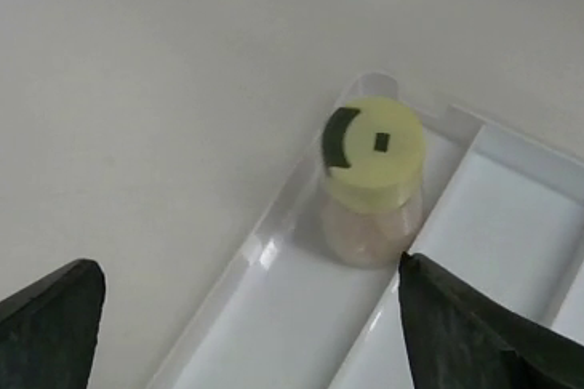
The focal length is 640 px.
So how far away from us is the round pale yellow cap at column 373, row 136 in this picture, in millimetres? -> Roughly 279 millimetres from the viewpoint.
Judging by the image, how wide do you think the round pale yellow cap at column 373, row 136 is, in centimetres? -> That'd be about 4 centimetres.
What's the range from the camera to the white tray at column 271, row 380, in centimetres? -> Somewhere near 35 centimetres.
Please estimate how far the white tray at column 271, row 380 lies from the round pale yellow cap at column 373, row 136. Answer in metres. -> Best guess: 0.15 metres.
